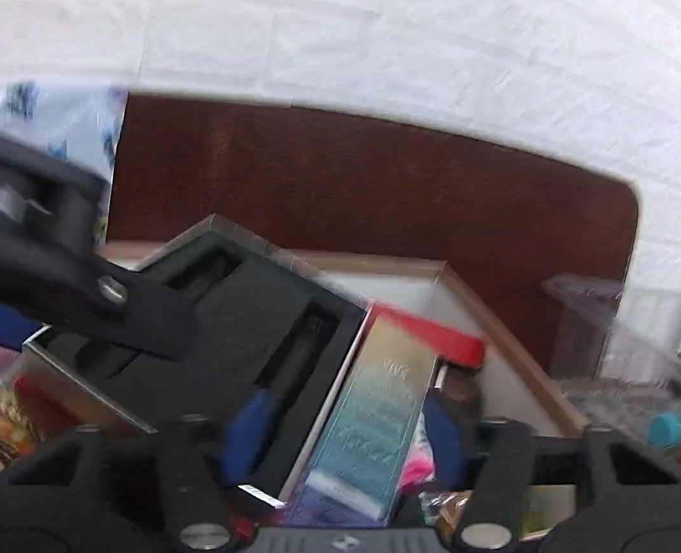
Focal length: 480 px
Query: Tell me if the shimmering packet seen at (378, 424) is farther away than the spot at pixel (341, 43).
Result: no
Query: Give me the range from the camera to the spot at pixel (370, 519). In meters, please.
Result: Close to 0.159 meters.
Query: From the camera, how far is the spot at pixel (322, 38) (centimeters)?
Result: 36.5 centimeters from the camera.
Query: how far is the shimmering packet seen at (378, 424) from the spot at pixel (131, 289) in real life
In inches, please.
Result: Close to 5.0 inches.
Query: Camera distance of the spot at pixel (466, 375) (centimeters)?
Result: 28.5 centimeters, roughly.
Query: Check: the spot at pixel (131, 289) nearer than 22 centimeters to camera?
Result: yes
